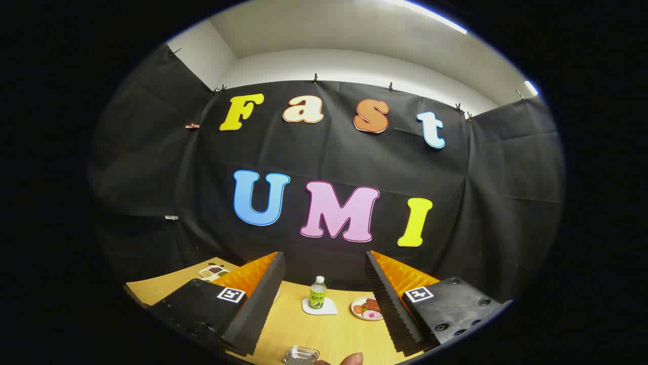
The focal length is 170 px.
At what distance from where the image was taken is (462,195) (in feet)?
2.381

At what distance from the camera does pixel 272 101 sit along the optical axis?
2.654ft

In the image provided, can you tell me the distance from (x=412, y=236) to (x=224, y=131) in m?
1.285

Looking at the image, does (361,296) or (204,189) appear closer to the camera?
(361,296)

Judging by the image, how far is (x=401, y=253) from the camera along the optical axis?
29.78 inches

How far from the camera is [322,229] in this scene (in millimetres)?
780

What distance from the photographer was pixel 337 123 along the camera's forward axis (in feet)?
2.548

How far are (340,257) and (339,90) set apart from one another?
3.387ft

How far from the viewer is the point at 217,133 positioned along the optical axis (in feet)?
2.720

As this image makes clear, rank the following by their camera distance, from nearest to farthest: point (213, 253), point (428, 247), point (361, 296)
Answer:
point (361, 296)
point (428, 247)
point (213, 253)

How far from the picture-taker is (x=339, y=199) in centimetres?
77.2

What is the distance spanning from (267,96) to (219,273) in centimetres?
119.7

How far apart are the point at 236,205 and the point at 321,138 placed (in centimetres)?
61.5

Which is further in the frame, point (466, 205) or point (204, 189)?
point (204, 189)

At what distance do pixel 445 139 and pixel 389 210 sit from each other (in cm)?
58.2

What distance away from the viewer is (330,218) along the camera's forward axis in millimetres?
773

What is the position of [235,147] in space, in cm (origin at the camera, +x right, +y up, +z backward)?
(-52.9, 27.5, -81.7)

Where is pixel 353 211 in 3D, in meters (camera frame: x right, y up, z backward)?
(0.119, -0.118, -0.765)

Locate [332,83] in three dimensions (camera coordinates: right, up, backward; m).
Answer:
(0.027, 0.710, -0.790)

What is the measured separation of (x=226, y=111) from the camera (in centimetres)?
83.1

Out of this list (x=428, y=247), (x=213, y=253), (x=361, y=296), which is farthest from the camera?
(x=213, y=253)

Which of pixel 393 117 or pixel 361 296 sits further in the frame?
pixel 393 117

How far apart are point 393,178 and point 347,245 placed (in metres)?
0.437
